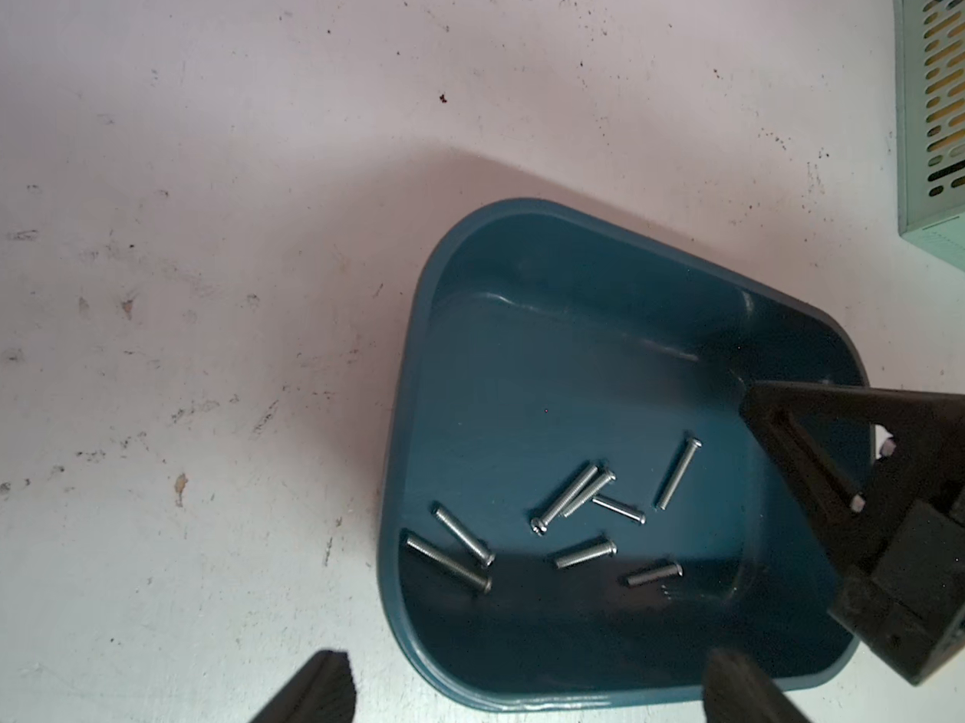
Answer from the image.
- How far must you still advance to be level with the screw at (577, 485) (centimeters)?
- Along the tool axis, the screw at (577, 485) sits beyond the tool tip by 14.4 centimeters.
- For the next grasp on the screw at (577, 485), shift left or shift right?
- From the hand's current position, the screw at (577, 485) is to the right.
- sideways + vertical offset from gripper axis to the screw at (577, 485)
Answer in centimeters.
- Aligning the claw with the screw at (577, 485) in the end effector's frame takes 2.6 centimeters right and 6.5 centimeters down.
